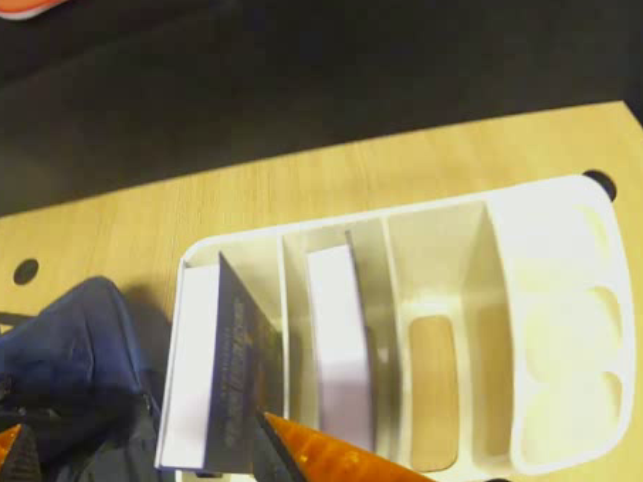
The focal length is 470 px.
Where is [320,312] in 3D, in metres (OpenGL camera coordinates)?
(0.001, -0.047, -0.269)

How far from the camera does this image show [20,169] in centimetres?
50.9

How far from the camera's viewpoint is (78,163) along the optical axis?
20.86 inches

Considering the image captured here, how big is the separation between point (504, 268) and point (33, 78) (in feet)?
1.528

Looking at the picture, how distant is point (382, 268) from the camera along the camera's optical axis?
0.402 m

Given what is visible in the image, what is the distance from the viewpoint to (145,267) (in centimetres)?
58.7

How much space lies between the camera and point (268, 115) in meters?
0.502

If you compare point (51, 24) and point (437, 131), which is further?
point (437, 131)

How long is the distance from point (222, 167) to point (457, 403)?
1.470 feet

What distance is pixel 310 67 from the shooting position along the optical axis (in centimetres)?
43.7

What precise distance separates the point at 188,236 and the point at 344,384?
0.421m

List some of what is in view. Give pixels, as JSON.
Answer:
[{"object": "white plastic bookshelf", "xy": [531, 309]}]

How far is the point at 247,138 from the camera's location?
54.0 centimetres

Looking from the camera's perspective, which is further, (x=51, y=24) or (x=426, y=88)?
(x=426, y=88)

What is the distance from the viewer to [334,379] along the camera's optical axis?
0.242m

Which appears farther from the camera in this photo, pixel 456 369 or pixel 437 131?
pixel 437 131

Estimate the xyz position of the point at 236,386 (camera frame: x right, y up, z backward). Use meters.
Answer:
(-0.050, -0.109, -0.287)

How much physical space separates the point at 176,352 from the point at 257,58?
0.318 metres
